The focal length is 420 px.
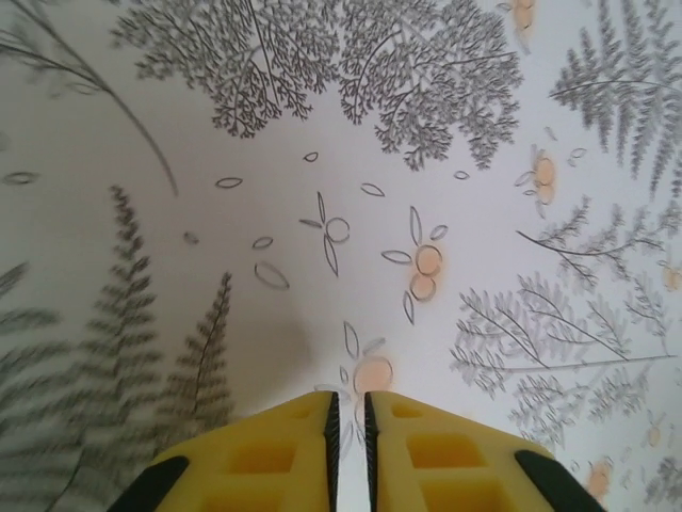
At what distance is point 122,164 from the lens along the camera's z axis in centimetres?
8.2

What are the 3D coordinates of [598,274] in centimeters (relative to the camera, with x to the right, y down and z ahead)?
(10.3, 0.7, 16.8)

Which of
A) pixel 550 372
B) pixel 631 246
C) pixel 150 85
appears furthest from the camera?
pixel 631 246

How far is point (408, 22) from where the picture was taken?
115mm

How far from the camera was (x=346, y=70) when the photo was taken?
10.6cm

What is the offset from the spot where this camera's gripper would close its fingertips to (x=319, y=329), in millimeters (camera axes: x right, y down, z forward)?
(-8, -16, 12)

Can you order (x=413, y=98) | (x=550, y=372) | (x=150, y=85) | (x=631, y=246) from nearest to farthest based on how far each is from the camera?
(x=150, y=85)
(x=413, y=98)
(x=550, y=372)
(x=631, y=246)

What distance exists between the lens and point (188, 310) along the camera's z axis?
9.0 cm

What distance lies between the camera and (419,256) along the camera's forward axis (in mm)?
121

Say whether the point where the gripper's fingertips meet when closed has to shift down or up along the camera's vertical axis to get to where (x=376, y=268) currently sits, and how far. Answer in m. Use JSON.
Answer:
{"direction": "up", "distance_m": 0.031}

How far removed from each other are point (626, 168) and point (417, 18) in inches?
4.66

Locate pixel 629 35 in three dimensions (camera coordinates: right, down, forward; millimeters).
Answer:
(118, -92, 170)

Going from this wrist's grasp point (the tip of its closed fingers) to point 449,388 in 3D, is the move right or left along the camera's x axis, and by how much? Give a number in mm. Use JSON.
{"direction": "right", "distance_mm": 31}

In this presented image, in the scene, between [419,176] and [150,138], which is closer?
[150,138]

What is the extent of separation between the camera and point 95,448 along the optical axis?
0.271 feet

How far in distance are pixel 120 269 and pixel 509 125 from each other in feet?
0.402

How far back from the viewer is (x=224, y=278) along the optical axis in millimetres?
93

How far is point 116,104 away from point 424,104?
79mm

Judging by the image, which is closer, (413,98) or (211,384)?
(211,384)

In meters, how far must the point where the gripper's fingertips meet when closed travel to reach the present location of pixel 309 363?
0.017

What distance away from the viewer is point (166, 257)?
87 mm

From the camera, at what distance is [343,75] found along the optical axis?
10.6 centimetres

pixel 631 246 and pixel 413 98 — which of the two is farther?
pixel 631 246

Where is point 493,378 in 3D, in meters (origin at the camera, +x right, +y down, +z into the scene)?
(0.050, 0.041, 0.140)

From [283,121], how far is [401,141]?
3.5cm
